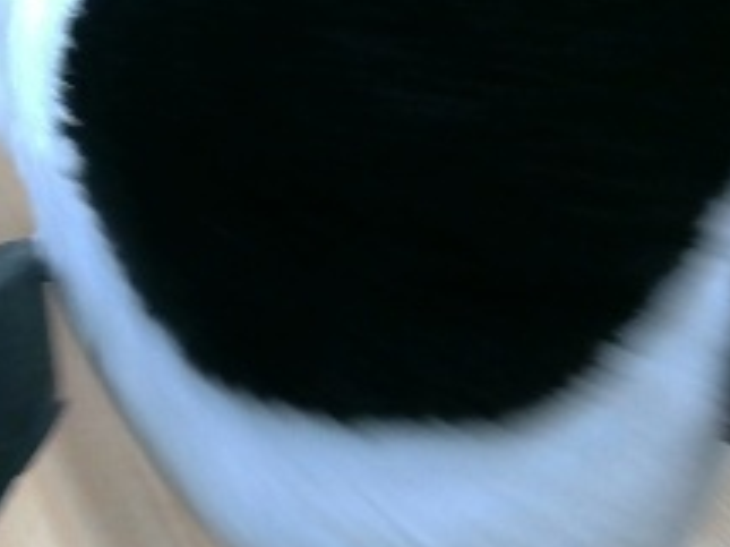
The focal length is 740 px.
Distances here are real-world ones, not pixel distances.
Operator: How distant is pixel column 39, row 287 from pixel column 653, row 300? A rough figure will do.
Robot: Around 0.07 m.
Operator: Could you estimate how far pixel column 561, row 378 is from the camera? A rough figure will do.
Robot: Around 0.10 m.
Operator: At what distance from the camera does pixel column 39, row 287 appear? A rough figure will do.
Robot: Around 0.08 m.
Operator: What's the z-distance of pixel column 704, row 290 from the camera? A rough figure will do.
Robot: Around 0.09 m.
Operator: What is the Euclidean distance between pixel column 704, row 290 and pixel column 561, row 378? A rough figure will do.
Robot: Around 0.02 m.
Operator: What's the camera's distance to pixel column 653, row 300? A rough figure will do.
Robot: Around 0.09 m.
